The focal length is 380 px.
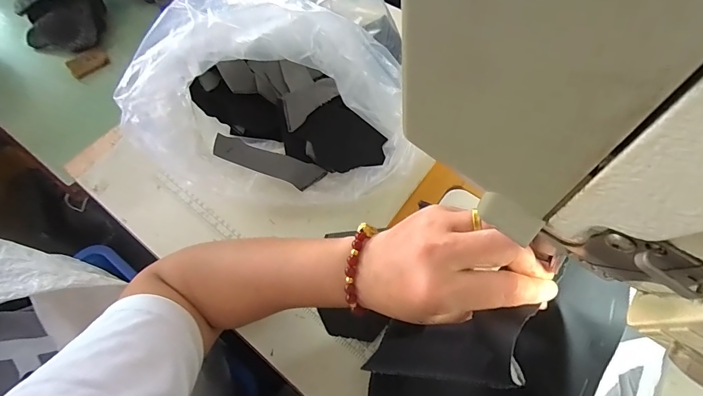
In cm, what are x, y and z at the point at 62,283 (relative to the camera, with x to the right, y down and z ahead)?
(-27.5, 8.1, 36.5)

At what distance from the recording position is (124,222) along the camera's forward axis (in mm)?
484

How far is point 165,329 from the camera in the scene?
0.300m

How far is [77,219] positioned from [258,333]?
1.893ft

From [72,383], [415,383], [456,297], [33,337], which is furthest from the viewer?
[33,337]

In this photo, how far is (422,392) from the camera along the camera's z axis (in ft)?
1.148

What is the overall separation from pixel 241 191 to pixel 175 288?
0.468 ft

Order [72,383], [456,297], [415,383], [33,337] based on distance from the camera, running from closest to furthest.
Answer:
[456,297] → [72,383] → [415,383] → [33,337]

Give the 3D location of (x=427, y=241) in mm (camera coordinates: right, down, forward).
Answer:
(44, 26, 225)

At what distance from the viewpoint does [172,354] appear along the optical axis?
0.291 meters

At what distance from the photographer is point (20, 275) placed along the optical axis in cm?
36.7

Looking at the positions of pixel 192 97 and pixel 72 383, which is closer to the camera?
pixel 72 383

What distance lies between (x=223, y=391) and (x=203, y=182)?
0.967 ft

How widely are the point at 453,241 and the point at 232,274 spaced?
0.194 metres

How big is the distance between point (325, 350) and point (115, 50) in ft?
2.207

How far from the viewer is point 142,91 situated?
1.393ft

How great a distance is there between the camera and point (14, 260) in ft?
1.240

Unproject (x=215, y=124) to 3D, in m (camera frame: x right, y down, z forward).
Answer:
(-0.177, -0.096, 0.501)

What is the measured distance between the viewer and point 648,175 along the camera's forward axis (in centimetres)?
8.7

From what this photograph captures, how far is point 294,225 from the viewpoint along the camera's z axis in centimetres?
47.9

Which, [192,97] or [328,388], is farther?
[192,97]

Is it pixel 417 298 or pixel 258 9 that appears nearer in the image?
pixel 417 298

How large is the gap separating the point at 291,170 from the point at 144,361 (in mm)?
250
